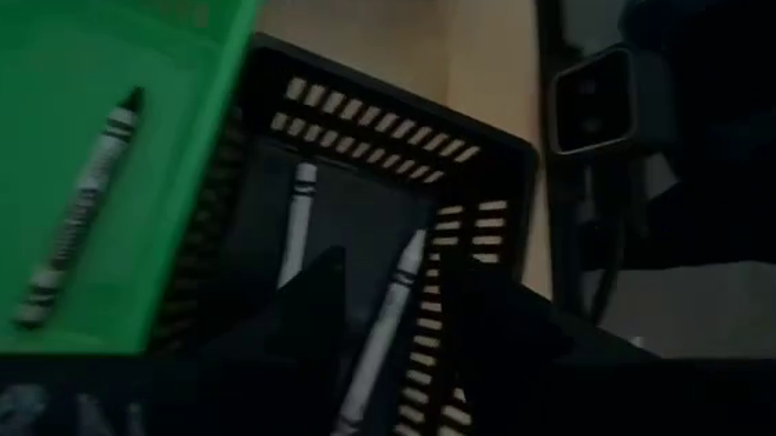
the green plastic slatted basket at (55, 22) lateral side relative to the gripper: left
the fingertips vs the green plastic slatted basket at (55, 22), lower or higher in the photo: lower
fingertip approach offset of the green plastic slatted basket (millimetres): 79
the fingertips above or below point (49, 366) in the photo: above
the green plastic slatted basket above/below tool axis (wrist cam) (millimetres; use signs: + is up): +58
